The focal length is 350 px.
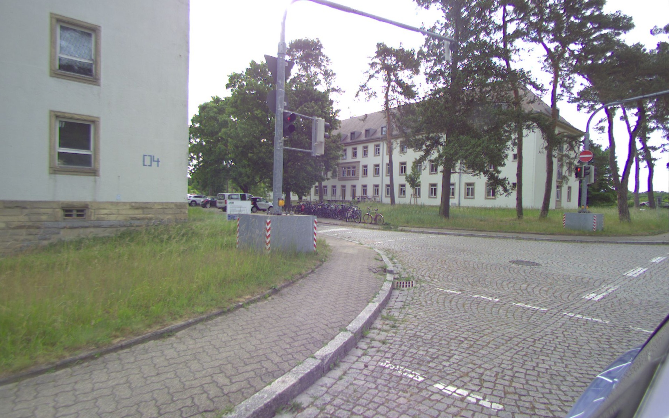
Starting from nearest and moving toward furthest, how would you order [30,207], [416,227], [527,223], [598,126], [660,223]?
[30,207] < [416,227] < [527,223] < [660,223] < [598,126]

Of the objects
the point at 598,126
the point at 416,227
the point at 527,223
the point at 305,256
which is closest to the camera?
the point at 305,256

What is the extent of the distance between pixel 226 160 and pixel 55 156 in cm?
3542

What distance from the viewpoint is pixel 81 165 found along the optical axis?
52.1 ft

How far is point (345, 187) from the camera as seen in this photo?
67434 millimetres

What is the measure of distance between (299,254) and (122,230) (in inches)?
379

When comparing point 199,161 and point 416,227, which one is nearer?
point 416,227

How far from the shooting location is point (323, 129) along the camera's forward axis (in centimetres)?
906

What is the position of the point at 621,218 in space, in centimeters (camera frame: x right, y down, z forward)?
(1839, 81, 2181)

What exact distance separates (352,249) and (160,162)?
1002cm

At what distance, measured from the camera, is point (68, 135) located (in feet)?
51.1

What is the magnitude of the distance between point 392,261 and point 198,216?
13.0m

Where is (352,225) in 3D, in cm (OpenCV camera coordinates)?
(131, 116, 1996)

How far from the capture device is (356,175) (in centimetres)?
6492

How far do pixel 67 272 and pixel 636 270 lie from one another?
36.9 ft

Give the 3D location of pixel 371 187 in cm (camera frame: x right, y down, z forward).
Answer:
(744, -306, 6212)

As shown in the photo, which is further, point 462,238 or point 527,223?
point 527,223

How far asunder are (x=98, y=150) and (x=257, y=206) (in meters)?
21.5

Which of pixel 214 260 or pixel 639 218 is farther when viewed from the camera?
pixel 639 218

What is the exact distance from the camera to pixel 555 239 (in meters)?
15.3

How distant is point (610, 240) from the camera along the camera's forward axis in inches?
596

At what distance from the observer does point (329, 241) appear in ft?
41.2

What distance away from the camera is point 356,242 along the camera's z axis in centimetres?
1238
